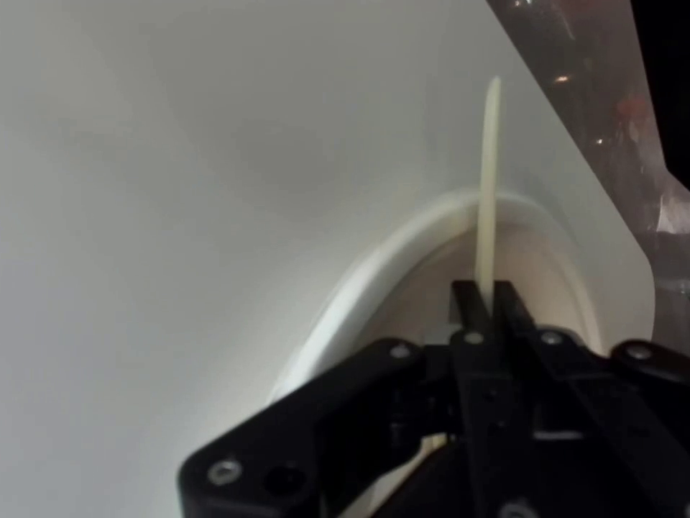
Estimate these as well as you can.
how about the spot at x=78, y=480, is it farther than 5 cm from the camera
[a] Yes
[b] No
[a]
